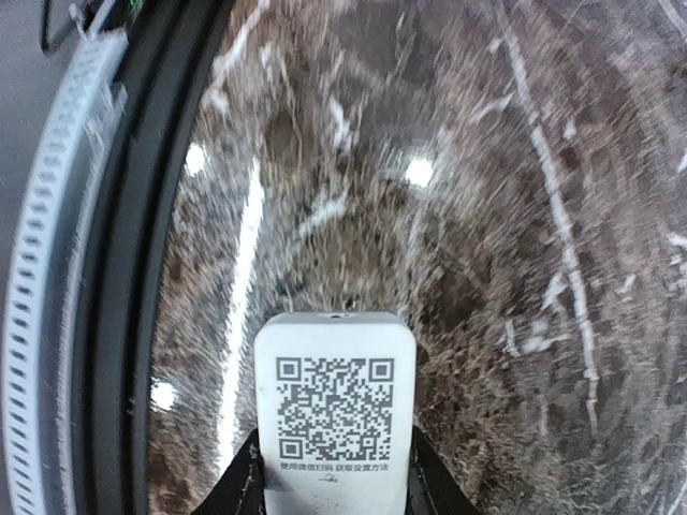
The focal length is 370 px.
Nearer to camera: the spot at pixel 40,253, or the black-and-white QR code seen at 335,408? the black-and-white QR code seen at 335,408
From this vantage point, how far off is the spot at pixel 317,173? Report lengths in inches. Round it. about 7 inches
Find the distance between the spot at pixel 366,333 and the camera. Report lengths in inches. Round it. about 3 inches
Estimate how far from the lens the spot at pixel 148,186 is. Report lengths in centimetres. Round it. about 19 centimetres
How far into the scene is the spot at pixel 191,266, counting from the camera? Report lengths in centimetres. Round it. about 18 centimetres
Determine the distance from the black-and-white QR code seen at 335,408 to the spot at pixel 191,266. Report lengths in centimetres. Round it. about 12 centimetres
